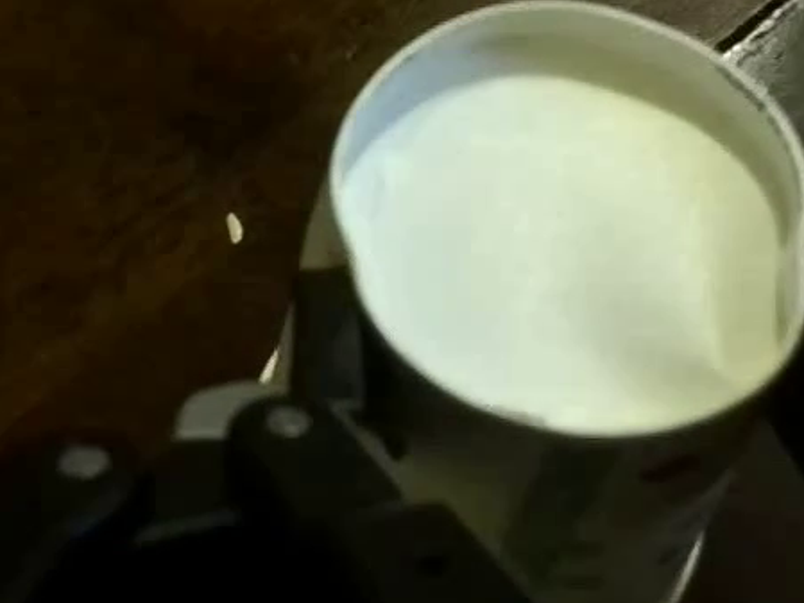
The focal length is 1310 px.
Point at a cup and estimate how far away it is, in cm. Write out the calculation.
Position in the image: (554, 278)
Edges: (325, 185), (763, 393)
Span in pixels = sqrt((763 - 325)^2 + (393 - 185)^2) = 485 px
Physical span ≈ 5.5 cm
Depth = focal length * physical span / span in pixels = 1310 * 5.5 / 485 = 14.9 cm
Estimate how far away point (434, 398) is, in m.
0.143
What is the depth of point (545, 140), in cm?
16.2
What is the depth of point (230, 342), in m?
0.316
